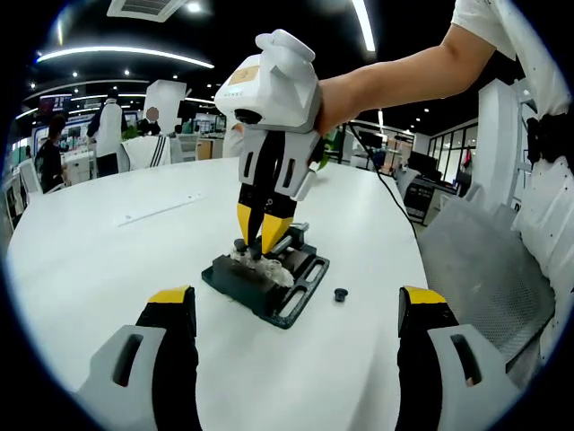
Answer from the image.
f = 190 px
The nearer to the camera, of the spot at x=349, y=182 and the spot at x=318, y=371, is the spot at x=318, y=371.
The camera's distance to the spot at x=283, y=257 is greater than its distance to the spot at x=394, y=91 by 0.122 meters.
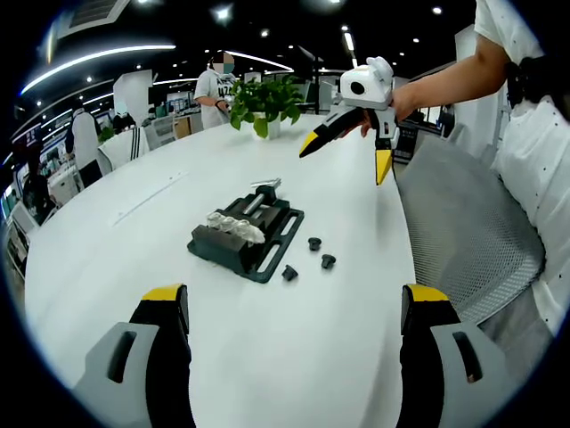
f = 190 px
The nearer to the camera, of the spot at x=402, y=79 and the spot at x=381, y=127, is the spot at x=381, y=127.
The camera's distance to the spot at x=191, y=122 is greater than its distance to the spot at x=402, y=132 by 1.295 meters.
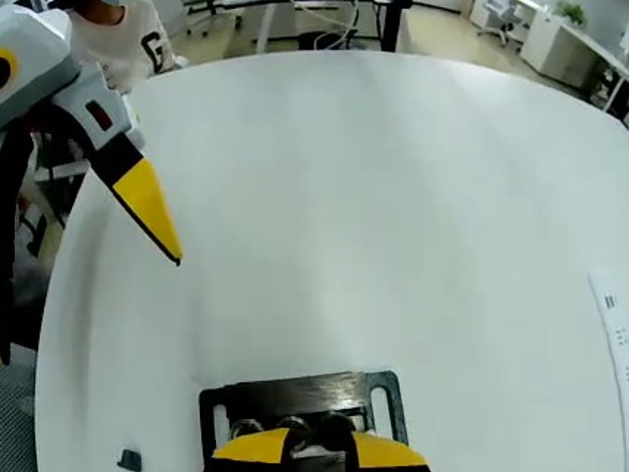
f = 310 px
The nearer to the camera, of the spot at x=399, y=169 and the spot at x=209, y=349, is the spot at x=209, y=349.
